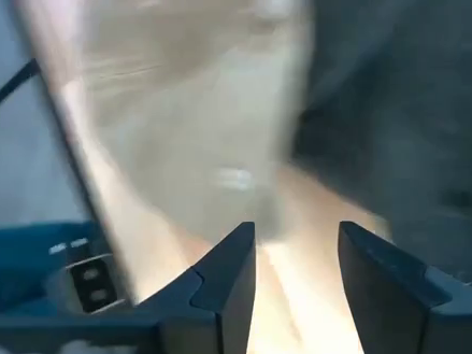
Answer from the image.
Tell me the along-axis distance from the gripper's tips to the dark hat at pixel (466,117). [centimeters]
10.5 cm.
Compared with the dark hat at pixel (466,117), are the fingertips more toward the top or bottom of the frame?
Bottom.
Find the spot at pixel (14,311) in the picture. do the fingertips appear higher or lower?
Higher.
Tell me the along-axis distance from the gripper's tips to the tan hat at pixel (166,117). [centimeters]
18.9 cm.
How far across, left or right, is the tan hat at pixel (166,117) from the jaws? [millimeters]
Left: 97 mm.
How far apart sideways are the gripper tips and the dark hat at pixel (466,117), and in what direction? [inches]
Right: 4.0 in.
